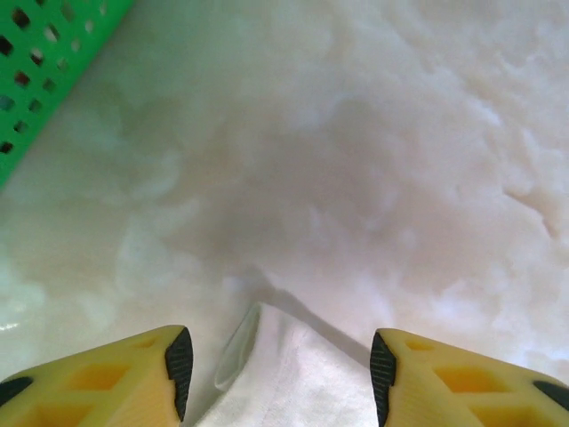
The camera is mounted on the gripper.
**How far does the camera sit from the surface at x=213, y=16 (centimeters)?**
13.1 cm.

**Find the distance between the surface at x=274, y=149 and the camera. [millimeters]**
130 mm.

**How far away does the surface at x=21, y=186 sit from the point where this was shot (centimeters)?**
12.0 cm.

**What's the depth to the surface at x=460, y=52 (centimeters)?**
14.0 cm.

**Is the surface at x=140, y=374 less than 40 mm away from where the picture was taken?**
No.

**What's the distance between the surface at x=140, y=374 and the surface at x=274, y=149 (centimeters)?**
8.8 cm.

